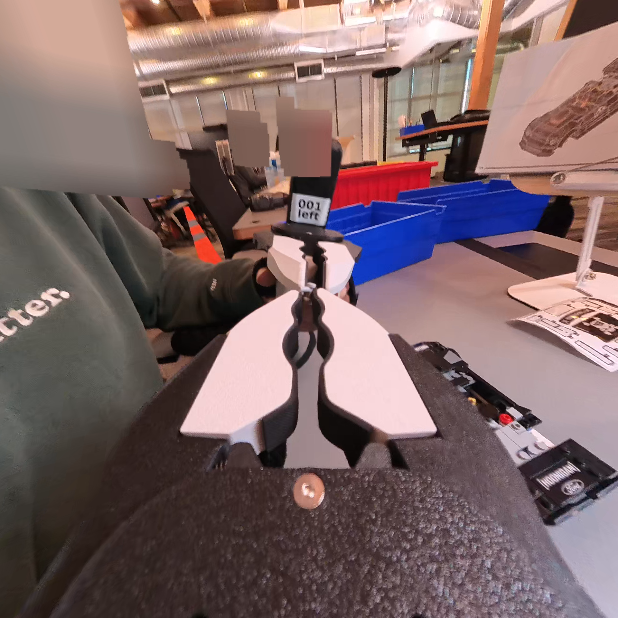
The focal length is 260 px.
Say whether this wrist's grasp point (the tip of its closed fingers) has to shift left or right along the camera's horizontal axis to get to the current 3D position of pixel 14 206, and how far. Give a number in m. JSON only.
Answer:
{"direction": "left", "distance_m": 0.219}

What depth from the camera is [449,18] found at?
154.13 inches

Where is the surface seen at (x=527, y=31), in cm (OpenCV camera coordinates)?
(366.8, -466.3, 435.5)

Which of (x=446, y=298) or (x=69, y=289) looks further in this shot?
(x=446, y=298)

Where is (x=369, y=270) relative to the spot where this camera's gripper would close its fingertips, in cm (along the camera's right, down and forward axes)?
(11.0, -6.2, 32.6)

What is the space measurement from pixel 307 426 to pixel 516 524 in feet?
0.665

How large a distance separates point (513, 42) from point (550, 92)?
6927mm

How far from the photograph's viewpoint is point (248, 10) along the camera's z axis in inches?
163.95

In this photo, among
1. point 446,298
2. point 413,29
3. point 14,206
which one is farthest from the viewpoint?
point 413,29

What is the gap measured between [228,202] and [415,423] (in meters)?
1.310

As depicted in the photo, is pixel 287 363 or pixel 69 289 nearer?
pixel 287 363

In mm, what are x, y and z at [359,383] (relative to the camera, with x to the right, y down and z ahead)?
(15, 22, 76)

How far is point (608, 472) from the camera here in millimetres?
153

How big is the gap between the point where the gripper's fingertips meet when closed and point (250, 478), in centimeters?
10.2

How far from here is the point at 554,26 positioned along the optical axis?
3727 mm

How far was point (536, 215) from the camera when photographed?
61.0 cm

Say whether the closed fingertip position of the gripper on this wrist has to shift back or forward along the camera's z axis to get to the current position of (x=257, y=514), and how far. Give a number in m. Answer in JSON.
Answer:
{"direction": "back", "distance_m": 0.098}

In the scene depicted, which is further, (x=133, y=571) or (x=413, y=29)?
(x=413, y=29)

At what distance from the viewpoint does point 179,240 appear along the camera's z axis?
4.243m

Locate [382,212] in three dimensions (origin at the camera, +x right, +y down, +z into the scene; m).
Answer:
(0.180, -0.238, 0.637)

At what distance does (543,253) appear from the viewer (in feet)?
1.662

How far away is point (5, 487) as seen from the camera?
0.140 meters

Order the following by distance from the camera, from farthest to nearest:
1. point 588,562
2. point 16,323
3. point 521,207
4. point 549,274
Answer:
point 521,207, point 549,274, point 16,323, point 588,562

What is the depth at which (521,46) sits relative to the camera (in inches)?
178.64

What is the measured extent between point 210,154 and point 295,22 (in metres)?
4.834

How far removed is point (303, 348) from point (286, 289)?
165 mm

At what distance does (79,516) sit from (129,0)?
5.741 metres
